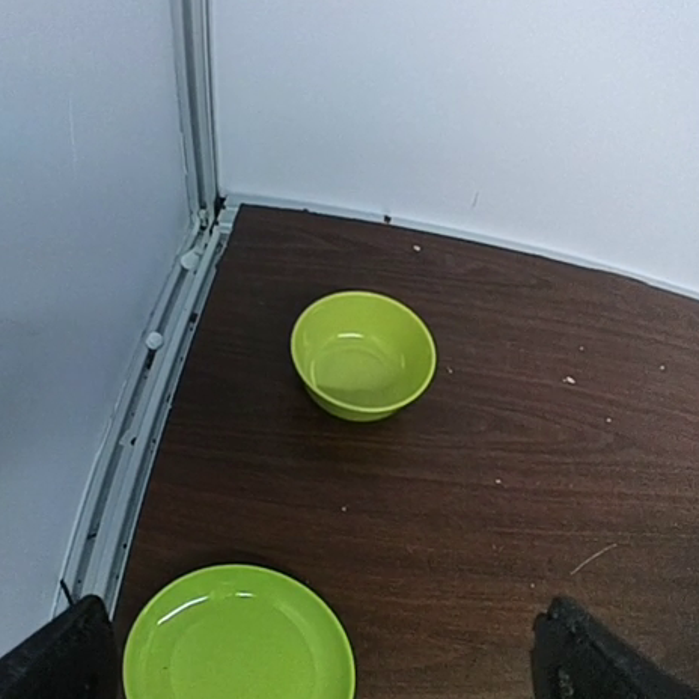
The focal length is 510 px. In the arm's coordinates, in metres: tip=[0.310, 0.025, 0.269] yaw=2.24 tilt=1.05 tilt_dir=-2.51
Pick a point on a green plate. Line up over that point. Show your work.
Green plate: at (235, 641)
Where the gripper would land: (295, 670)
Gap right in the picture ≈ -0.041 m
Gap up in the picture ≈ 0.018 m
Picture right, in the arm's axes = (cos(yaw), sin(yaw)) = (cos(2.24), sin(2.24)) = (-0.620, 0.784)
Picture up, in the arm's axes = (-sin(yaw), cos(yaw)) = (-0.784, -0.620)
Move = gap right * picture right + gap up * picture up = -0.041 * (-0.620, 0.784) + 0.018 * (-0.784, -0.620) = (0.011, -0.043) m
New position = tip + move = (0.310, 0.025) + (0.011, -0.043) = (0.321, -0.018) m
Distance to move = sqrt(0.011^2 + (-0.043)^2) = 0.044 m
Lined up already (within 0.02 m)? 0.044 >= 0.02, so no
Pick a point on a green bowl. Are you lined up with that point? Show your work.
Green bowl: at (362, 348)
Where the gripper would land: (295, 670)
Gap right in the picture ≈ 0.048 m
Gap up in the picture ≈ 0.258 m
Picture right, in the arm's axes = (cos(yaw), sin(yaw)) = (cos(2.24), sin(2.24)) = (-0.620, 0.784)
Picture up, in the arm's axes = (-sin(yaw), cos(yaw)) = (-0.784, -0.620)
Move = gap right * picture right + gap up * picture up = 0.048 * (-0.620, 0.784) + 0.258 * (-0.784, -0.620) = (-0.232, -0.122) m
New position = tip + move = (0.310, 0.025) + (-0.232, -0.122) = (0.078, -0.097) m
Distance to move = sqrt((-0.232)^2 + (-0.122)^2) = 0.262 m
Lined up (within 0.02 m)? 0.262 >= 0.02, so no
